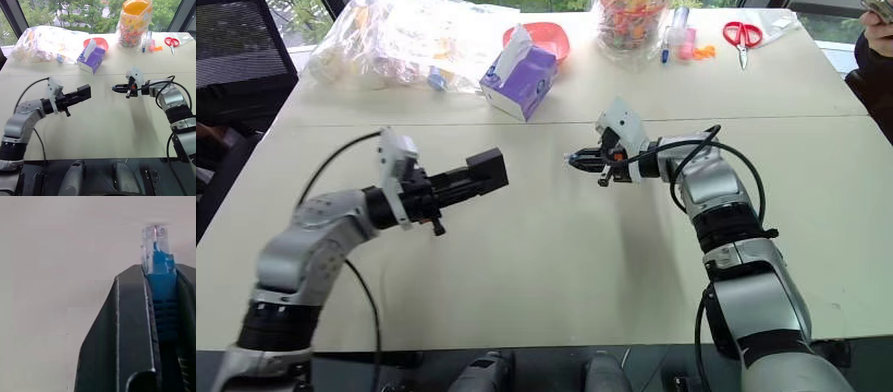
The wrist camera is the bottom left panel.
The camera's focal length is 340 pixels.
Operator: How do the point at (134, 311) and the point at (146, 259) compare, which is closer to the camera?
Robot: The point at (134, 311).
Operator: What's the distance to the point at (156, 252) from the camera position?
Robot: 9.1 cm.
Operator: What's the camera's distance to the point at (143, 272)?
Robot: 8.7 cm.
